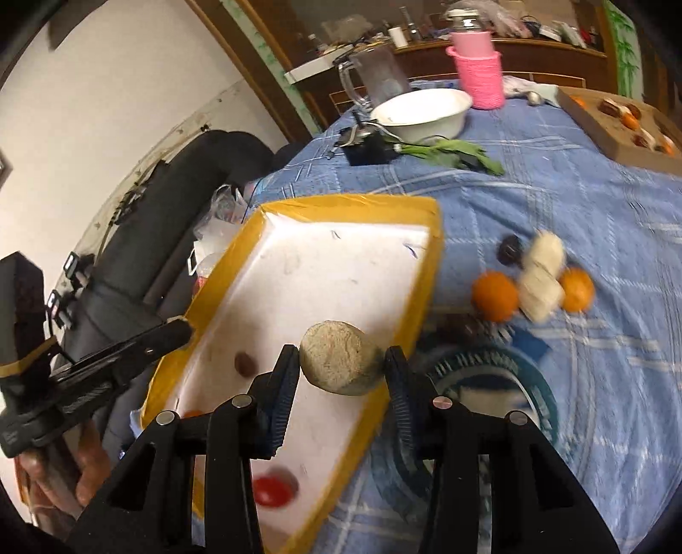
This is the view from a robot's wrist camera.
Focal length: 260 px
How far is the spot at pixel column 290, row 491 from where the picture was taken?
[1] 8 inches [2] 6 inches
[2] 6 inches
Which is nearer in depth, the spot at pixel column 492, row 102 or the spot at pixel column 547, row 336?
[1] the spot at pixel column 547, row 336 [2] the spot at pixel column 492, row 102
[1] the spot at pixel column 547, row 336
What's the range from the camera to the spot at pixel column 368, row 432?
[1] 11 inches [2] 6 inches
[2] 6 inches
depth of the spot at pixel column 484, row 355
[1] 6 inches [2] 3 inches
[1] 6 inches
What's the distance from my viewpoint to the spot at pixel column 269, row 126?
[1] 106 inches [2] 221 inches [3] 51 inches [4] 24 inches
[3] 51 inches
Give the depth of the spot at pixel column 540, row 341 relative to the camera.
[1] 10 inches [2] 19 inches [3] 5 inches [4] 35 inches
[3] 5 inches
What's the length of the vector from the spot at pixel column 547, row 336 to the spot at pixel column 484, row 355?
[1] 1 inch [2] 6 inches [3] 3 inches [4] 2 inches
[4] 2 inches
